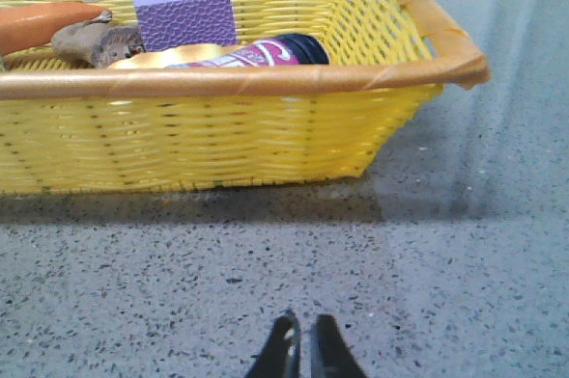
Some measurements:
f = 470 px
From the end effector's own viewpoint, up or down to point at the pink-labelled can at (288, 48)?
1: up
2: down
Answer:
1
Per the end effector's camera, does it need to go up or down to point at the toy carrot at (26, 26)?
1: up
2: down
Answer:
1
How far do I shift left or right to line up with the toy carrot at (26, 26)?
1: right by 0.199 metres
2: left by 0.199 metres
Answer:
2
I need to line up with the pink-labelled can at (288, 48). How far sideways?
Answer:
Left by 0.004 metres.
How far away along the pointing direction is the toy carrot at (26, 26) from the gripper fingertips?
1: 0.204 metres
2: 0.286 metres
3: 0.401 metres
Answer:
2
